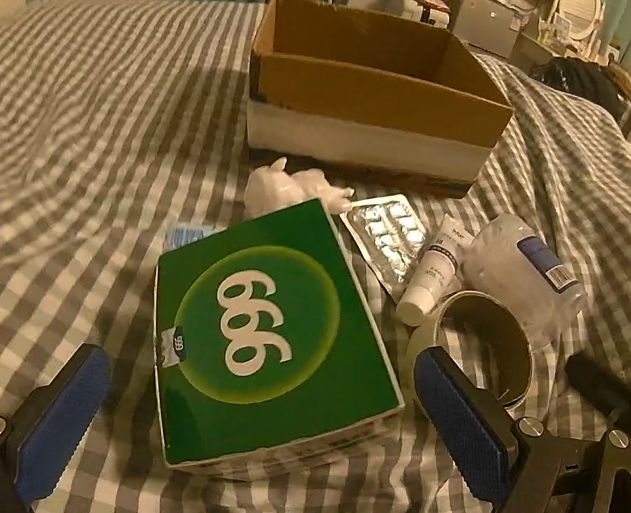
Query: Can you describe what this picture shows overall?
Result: A two-jawed gripper with blue pads is held over a bed with a checked cover. In front of it are a green box, an open cardboard box and a group of small items, including a blister pack, a white tube, a clear plastic container and a roll of tape. Some household clutter is visible in the background.
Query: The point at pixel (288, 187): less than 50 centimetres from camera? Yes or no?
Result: yes
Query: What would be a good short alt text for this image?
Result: Gripper above assorted items on a checked bed
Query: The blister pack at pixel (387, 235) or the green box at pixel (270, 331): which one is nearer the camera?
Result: the green box
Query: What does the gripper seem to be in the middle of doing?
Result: It seems to be about to pick up items from the bed, perhaps to put them in the open box.
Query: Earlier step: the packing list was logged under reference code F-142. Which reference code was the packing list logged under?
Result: The packing list was logged under reference code F-142.
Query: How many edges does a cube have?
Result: A cube has twelve edges.
